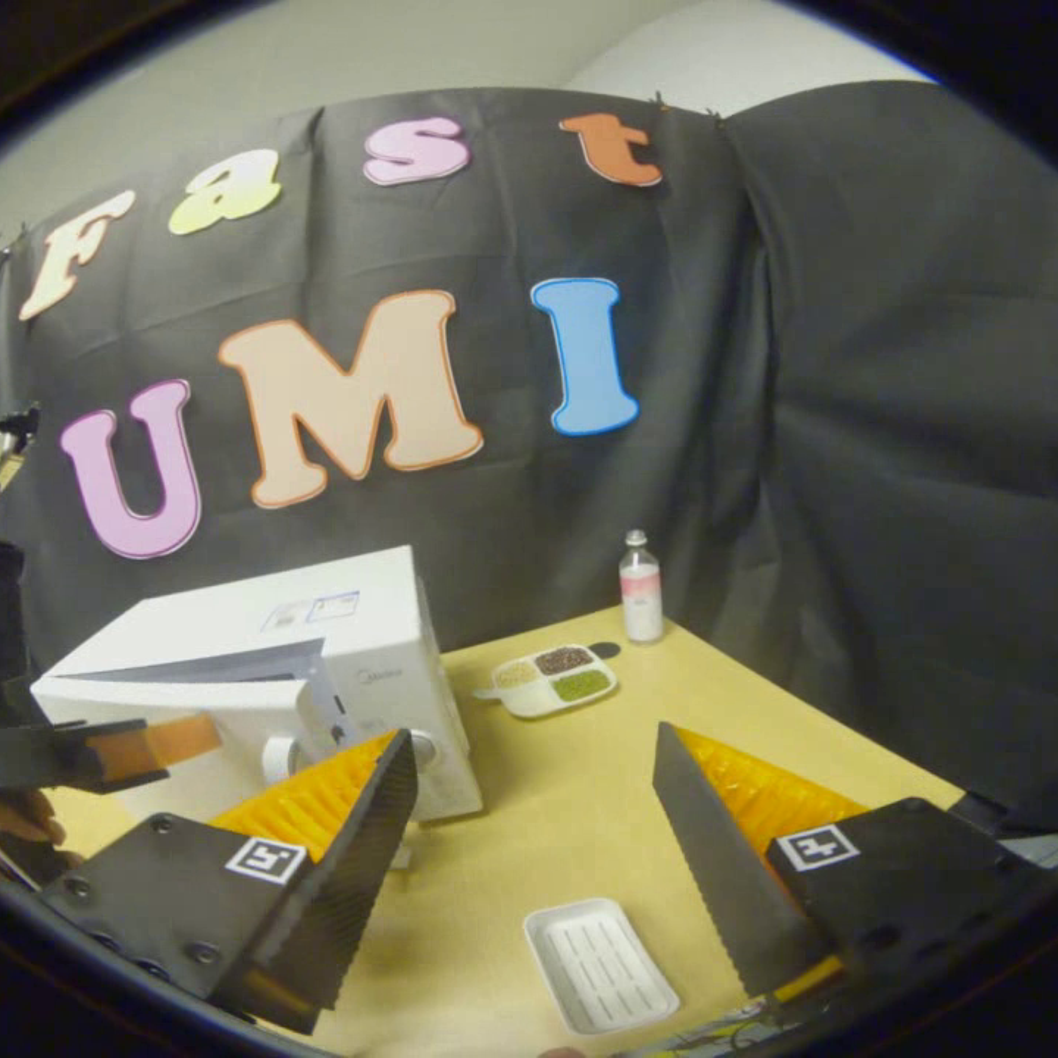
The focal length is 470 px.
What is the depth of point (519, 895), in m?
0.297
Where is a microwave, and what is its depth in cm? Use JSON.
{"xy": [275, 632], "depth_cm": 36.4}
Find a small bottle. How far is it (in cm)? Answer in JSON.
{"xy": [639, 588], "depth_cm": 67.6}
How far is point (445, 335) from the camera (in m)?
0.640
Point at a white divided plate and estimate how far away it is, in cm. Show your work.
Pixel: (554, 679)
Edges: (492, 699), (608, 664)
Apparent span = √((608 - 492)² + (699 - 664)²) = 121 px
Actual span ≈ 17.5 cm
Distance = focal length · actual span / apparent span = 470 · 17.5 / 121 = 68.0 cm
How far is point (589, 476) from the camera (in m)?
0.777
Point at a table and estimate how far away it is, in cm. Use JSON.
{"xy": [554, 838], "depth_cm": 36.7}
